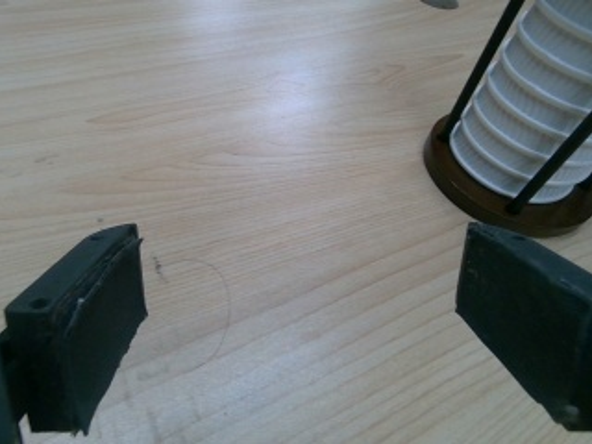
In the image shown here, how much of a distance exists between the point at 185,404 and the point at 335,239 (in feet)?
0.358

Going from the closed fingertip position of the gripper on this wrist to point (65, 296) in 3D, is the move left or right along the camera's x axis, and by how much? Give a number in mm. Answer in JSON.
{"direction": "left", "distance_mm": 37}

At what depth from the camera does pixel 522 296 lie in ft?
0.268

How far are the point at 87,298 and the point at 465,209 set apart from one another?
0.745 ft

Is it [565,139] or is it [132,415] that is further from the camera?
[565,139]

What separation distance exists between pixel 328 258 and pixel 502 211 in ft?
0.356

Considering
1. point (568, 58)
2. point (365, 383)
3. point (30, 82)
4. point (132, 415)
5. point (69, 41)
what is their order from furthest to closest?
point (69, 41) > point (30, 82) > point (568, 58) > point (365, 383) > point (132, 415)

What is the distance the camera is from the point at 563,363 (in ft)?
0.237

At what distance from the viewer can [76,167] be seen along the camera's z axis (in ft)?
0.692

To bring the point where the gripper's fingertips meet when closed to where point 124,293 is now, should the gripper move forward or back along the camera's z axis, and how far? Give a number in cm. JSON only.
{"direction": "back", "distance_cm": 3.1}

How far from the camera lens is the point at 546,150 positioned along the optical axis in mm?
220

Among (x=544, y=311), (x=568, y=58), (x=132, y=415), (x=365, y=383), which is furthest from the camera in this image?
(x=568, y=58)

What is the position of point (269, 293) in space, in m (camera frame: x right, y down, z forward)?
(-0.013, 0.033, 0.187)

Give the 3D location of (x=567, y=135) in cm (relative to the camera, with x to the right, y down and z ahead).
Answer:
(13.3, -4.2, 21.0)

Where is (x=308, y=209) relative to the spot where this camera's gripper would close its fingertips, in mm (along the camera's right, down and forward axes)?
(6, -13, 111)

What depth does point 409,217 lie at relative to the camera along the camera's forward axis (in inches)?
9.30

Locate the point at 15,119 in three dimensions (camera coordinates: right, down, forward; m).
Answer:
(-0.169, -0.062, 0.224)

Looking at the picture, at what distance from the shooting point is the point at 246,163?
23.8cm

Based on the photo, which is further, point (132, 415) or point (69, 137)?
point (69, 137)

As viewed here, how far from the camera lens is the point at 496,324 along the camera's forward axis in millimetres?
90

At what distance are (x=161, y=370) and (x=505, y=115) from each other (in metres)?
0.213

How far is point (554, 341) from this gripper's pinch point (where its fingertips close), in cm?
6.1

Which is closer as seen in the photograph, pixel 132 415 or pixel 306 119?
pixel 132 415

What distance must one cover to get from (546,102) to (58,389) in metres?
0.231

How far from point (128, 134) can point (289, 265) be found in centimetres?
12.8

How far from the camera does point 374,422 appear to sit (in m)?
0.162

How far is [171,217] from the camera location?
0.665 ft
